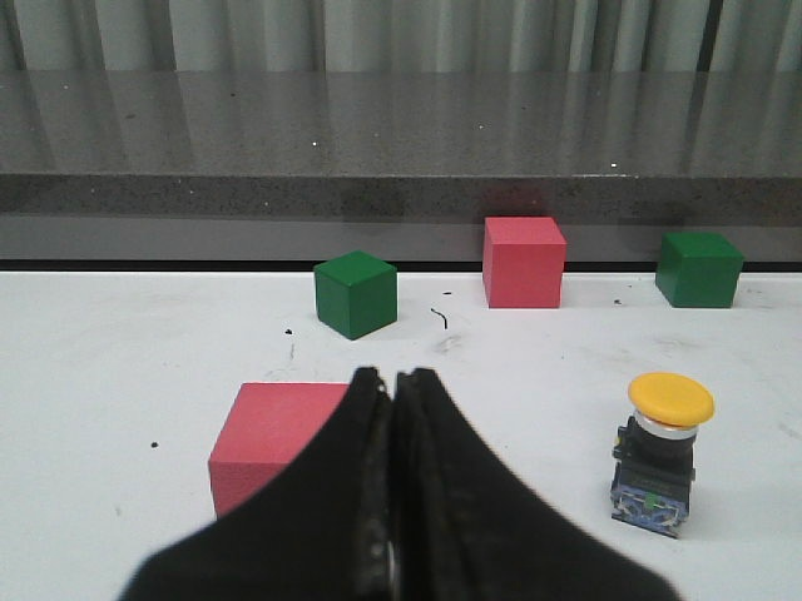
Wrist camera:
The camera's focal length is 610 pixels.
Operator: Does the green cube at column 355, row 284 fit in 20 cm of space side to side? Return a boolean.
Robot: true
Operator: What's the distance from my viewpoint to the green cube at column 355, row 284 (cm)?
Robot: approx. 46.0 cm
